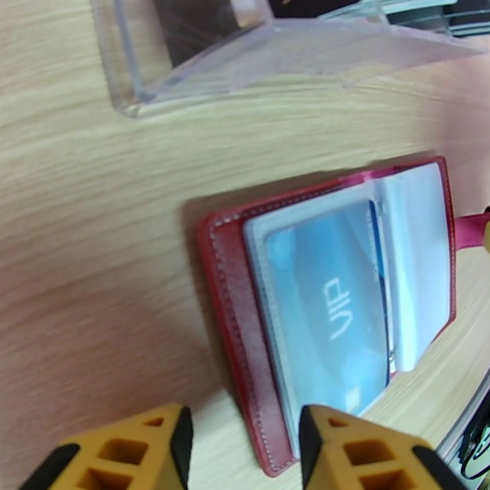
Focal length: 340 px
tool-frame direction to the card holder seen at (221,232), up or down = up
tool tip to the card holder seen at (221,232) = 5.4 centimetres
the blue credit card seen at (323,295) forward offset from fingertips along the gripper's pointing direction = 3.1 centimetres
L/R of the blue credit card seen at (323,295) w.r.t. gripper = right
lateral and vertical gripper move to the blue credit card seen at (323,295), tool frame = 2.5 centimetres right, 2.2 centimetres up
